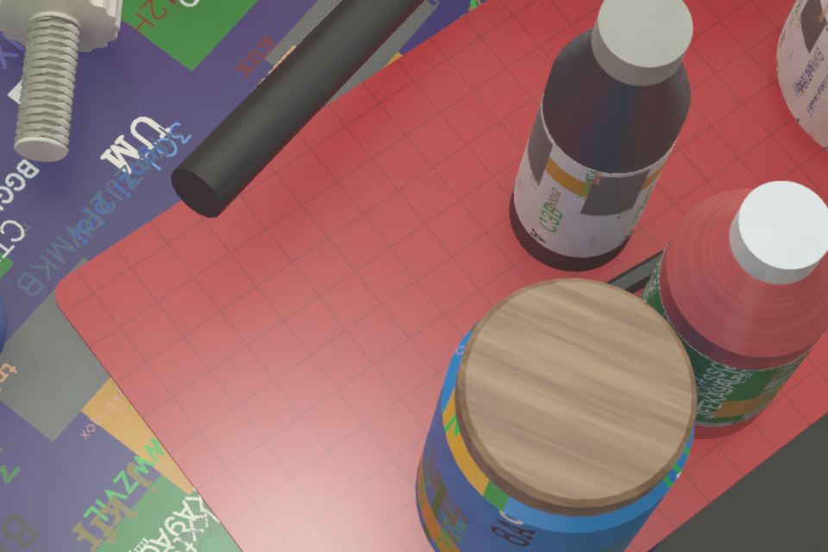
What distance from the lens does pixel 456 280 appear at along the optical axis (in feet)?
2.565

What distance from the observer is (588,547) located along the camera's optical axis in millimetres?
663

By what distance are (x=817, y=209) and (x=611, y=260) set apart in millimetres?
140

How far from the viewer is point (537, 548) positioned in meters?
0.664

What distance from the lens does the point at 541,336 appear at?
0.643 metres

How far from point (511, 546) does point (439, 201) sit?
170 millimetres

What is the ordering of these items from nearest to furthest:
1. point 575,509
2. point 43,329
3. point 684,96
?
point 575,509 < point 684,96 < point 43,329

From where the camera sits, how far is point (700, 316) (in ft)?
2.236

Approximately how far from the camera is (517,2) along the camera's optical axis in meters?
0.827

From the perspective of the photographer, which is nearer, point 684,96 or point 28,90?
point 684,96

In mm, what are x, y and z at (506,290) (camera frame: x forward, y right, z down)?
(782, 35, 5)

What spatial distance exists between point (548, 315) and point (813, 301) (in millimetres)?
93

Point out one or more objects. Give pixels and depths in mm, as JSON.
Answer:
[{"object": "jar", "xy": [556, 424], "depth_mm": 633}]

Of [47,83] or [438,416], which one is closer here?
[438,416]

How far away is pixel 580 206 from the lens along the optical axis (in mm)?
731

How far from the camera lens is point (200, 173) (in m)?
0.707

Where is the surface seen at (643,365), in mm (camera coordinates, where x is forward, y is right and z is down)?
(643, 70, 27)

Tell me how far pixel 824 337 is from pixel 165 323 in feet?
0.805
